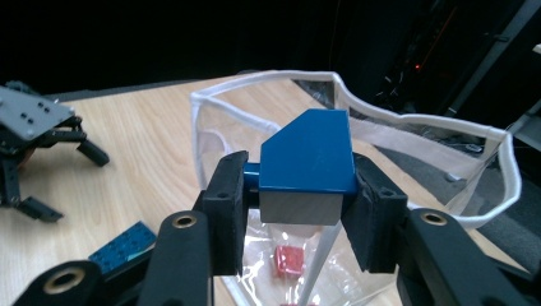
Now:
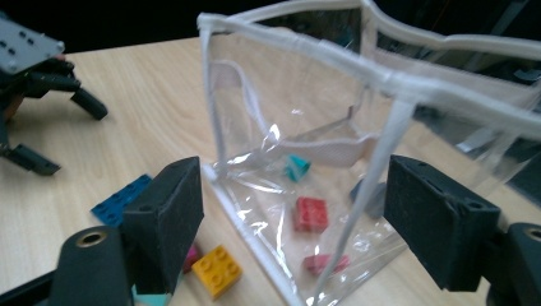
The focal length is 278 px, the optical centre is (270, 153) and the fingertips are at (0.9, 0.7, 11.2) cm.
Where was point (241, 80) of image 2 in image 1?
[224, 147]
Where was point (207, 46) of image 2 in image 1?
[196, 119]
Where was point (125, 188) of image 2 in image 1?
[121, 235]
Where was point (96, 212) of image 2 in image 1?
[93, 259]
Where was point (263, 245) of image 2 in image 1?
[244, 291]
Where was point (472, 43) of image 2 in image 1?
[425, 121]
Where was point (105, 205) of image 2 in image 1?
[101, 253]
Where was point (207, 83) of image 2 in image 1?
[196, 149]
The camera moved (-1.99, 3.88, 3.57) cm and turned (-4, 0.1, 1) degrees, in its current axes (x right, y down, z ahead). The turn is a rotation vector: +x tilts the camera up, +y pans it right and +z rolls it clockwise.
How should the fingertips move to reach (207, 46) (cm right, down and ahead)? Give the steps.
Match in image 1: (196, 119)
Lens distortion: small
Corrected for the turn = (196, 119) rotated by (4, -0.1, -1) degrees = (194, 100)
Disparity in y = 100 - 46 = 54 px
Pixels from centre = 100 - 153 = -53 px
Depth = (focal length × move down - pixels from centre × move ahead) / disparity = (278 × 3.88 - (-53) × 3.57) / 54 = (1078.64 - (-189.21)) / 54 = 1267.85 / 54 = 23.5 cm
Right of the camera = (x - centre x) × depth / focal length = (207 - 270) × 23.5 / 278 = -5.3 cm
Down from the camera = (y - centre y) × depth / focal length = (46 - 153) × 23.5 / 278 = -9.0 cm
From the fingertips = (right, down, depth) - fingertips = (-5.3, -9.0, 23.5) - (0.9, 0.7, 11.2) = (-6.2, -9.7, 12.3) cm
Is that point where the fingertips would close? no
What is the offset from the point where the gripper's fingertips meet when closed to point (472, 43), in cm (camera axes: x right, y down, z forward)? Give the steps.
Match in image 1: (425, 121)
Lens distortion: small
Corrected for the turn = (425, 121) rotated by (4, -0.1, -1) degrees = (425, 98)
Disparity in y = 98 - 43 = 55 px
Pixels from centre = 98 - 153 = -55 px
Depth = (focal length × move down - pixels from centre × move ahead) / disparity = (278 × 3.88 - (-55) × 3.57) / 55 = (1078.64 - (-196.35)) / 55 = 1274.99 / 55 = 23.2 cm
Right of the camera ≈ 17.1 cm
Down from the camera ≈ -9.3 cm
From the fingertips = (right, down, depth) - fingertips = (17.1, -9.3, 23.2) - (0.9, 0.7, 11.2) = (16.2, -10.0, 12.0) cm
Is that point where the fingertips would close? no
